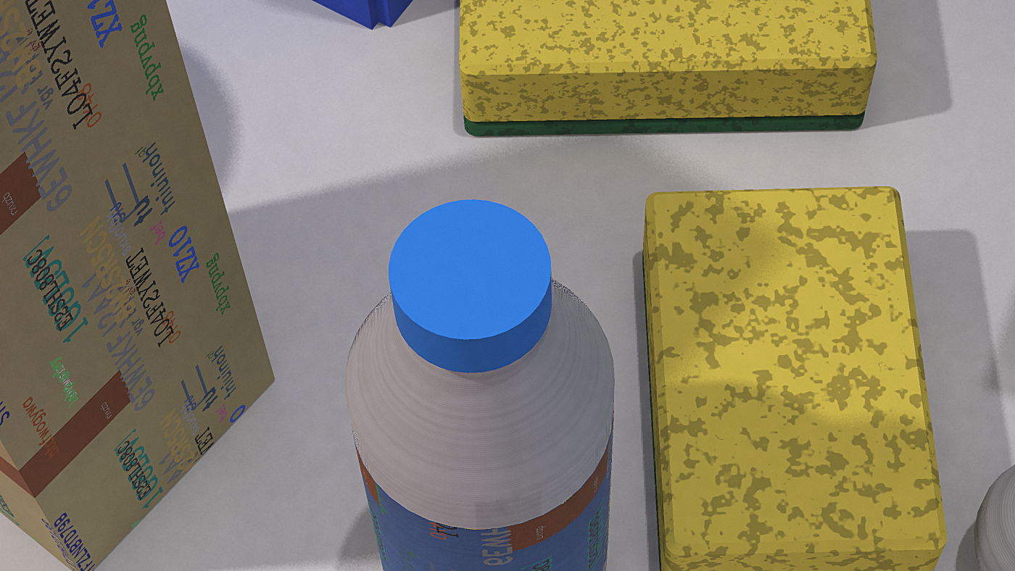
**Question:** Tell me how far into the scene the bottle @ (x=482, y=403) sits, measured from the camera.
(1) 36.3 centimetres (2) 60.1 centimetres
**Answer:** 1

**Question:** Which one is less deep in the scene, the surface at (x=899, y=190) or the surface at (x=204, y=161)?
(1) the surface at (x=899, y=190) (2) the surface at (x=204, y=161)
**Answer:** 2

**Question:** Tell me how far it is between the bottle @ (x=482, y=403) and the surface at (x=739, y=66).
(1) 31.8 centimetres (2) 18.1 centimetres (3) 55.6 centimetres (4) 97.4 centimetres
**Answer:** 2

**Question:** Which is closest to the camera between the surface at (x=688, y=14) and the surface at (x=694, y=567)?
(1) the surface at (x=694, y=567) (2) the surface at (x=688, y=14)
**Answer:** 1

**Question:** How far away does the surface at (x=844, y=348) sit from the point where this was shot?
(1) 32.9 centimetres (2) 46.6 centimetres
**Answer:** 2

